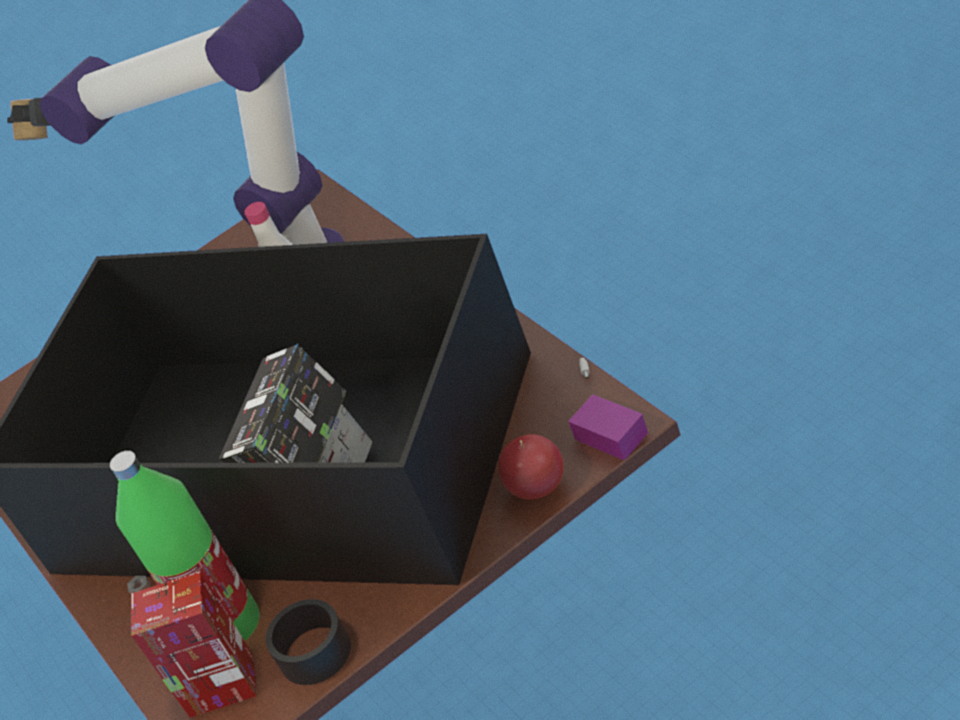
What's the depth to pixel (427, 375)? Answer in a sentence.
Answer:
The distance between the camera and pixel (427, 375) comes out to 7.5 feet.
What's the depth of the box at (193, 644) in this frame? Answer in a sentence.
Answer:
The box at (193, 644) lies at roughly 6.2 feet from the camera.
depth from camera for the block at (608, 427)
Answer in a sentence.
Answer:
The distance between the lens and the block at (608, 427) is 6.8 feet.
